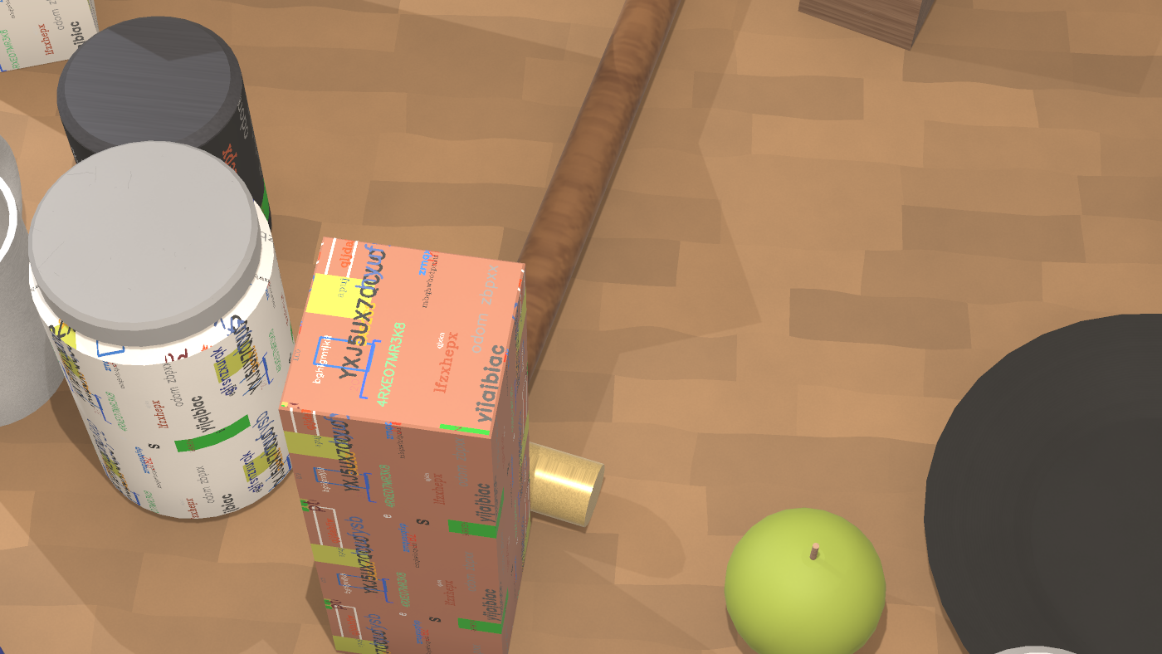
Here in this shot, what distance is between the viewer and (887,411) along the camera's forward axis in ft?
2.82

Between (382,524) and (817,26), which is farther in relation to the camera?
(817,26)

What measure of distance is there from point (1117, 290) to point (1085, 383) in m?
0.06

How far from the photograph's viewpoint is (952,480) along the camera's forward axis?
82.9cm

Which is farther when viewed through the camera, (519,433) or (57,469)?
(57,469)

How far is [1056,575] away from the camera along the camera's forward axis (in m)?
0.82

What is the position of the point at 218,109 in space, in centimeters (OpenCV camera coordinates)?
(-14.4, -8.7, 80.2)

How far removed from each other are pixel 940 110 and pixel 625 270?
0.17m

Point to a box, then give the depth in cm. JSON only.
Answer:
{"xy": [412, 446], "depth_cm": 63.7}

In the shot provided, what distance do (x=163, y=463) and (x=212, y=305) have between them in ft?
0.33

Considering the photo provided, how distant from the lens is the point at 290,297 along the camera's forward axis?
2.908 ft

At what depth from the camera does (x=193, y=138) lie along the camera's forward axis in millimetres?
796

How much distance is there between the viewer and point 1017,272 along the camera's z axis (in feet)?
2.95

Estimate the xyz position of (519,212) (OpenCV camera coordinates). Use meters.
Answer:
(-0.028, -0.052, 0.911)

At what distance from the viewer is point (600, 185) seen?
0.90 m

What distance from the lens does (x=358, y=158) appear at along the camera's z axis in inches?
36.44

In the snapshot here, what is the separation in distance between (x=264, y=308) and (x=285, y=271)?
0.16 metres

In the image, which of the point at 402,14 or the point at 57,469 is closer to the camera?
the point at 57,469
